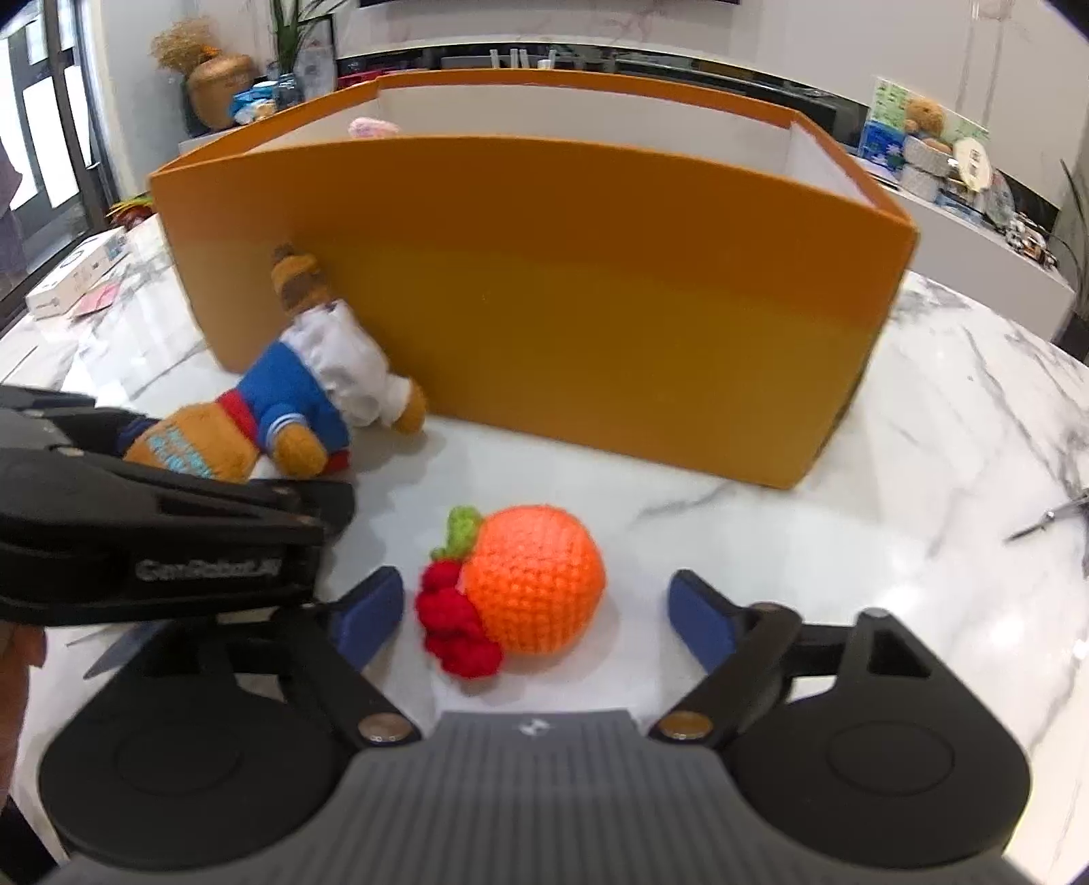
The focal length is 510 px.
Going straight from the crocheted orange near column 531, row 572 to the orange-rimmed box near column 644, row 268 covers 3.6 in.
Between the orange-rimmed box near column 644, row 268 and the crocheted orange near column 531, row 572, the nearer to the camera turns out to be the crocheted orange.
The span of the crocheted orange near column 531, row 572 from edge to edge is 1.3 in.
